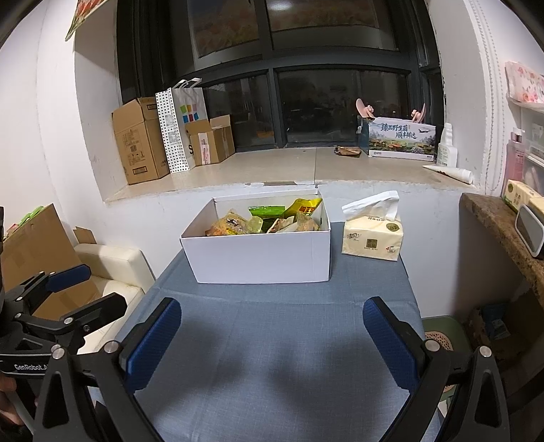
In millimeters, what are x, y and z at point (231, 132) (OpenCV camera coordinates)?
(-215, -484, 1116)

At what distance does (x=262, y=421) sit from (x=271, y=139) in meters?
1.13

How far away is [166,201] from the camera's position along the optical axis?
2.323 feet

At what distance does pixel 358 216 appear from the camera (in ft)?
1.50

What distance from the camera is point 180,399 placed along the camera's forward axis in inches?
8.81

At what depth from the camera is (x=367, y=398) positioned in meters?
0.20

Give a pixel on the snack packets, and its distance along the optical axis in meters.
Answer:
[270, 219], 0.489 meters

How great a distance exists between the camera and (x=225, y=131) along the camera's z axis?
1002 millimetres

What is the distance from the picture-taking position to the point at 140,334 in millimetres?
71

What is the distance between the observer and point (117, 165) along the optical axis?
33.78 inches

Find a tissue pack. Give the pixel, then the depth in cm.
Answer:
[372, 236], 43.2 cm

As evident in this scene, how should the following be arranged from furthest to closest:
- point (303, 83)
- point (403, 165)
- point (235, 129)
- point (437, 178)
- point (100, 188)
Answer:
point (235, 129) > point (303, 83) > point (100, 188) > point (403, 165) > point (437, 178)

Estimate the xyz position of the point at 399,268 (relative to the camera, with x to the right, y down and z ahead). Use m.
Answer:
(0.280, 0.100, 0.416)

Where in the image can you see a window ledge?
(274,167)

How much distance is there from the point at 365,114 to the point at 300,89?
1.098 ft

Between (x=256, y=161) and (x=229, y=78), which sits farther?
(x=229, y=78)

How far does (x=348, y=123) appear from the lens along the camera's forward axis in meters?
0.97

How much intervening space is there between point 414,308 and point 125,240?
1104 mm

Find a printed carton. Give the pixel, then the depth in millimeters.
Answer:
(400,137), 716 millimeters

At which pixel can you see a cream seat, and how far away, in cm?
[109,267], 85.1 cm

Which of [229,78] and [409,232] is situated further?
[229,78]

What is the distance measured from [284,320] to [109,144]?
1.06 meters
